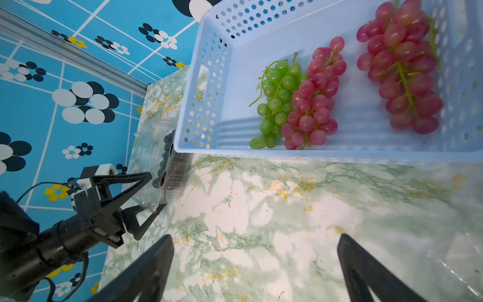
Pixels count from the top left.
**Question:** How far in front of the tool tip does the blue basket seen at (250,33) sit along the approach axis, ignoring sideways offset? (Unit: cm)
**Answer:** ~32.4 cm

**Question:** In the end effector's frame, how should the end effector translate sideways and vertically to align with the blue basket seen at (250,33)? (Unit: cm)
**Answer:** 0.4 cm left; 12.8 cm up

